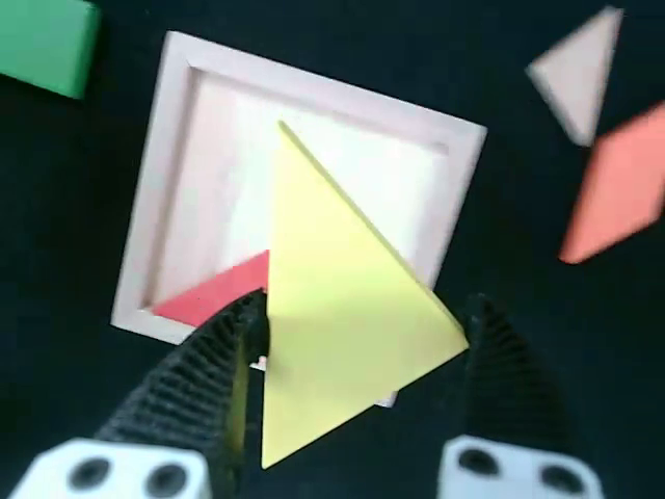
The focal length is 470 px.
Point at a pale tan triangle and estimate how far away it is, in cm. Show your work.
Location: (577, 68)
Edges: (532, 62), (608, 79)
Size in the image = √((608 − 532)² + (79 − 62)²) = 78 px
True size ≈ 3.1 cm
Depth = focal length × true size ÷ size in the image = 470 × 3.1 ÷ 78 = 18.7 cm
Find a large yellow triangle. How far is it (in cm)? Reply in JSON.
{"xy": [333, 344], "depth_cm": 11.9}
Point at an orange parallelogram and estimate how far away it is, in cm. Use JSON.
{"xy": [618, 191], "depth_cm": 18.4}
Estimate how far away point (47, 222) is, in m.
0.199
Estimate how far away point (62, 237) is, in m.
0.200
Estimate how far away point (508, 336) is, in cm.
10.6
